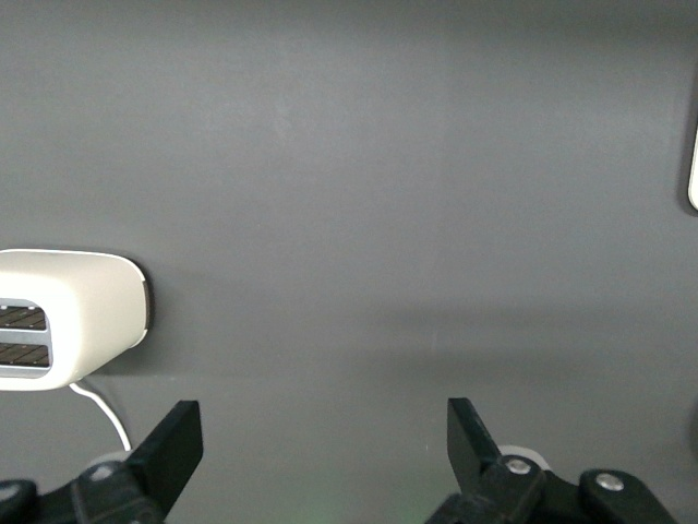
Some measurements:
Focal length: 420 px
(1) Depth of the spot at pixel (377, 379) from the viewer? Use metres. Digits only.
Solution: 0.609
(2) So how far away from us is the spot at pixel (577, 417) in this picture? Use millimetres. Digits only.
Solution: 611
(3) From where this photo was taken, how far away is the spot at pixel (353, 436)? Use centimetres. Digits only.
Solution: 62.7
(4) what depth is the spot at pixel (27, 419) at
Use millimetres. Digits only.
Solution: 637
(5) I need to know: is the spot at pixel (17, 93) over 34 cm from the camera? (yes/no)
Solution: Yes.
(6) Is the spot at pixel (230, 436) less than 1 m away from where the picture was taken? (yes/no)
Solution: Yes.
